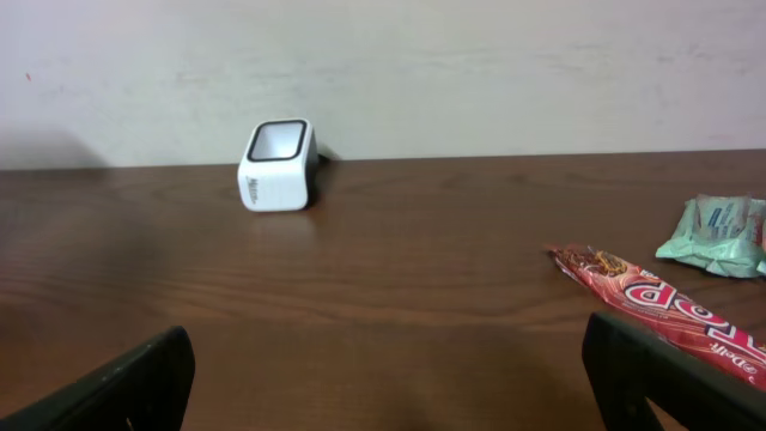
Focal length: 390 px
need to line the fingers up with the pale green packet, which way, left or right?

Right

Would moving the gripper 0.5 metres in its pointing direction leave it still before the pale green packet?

No

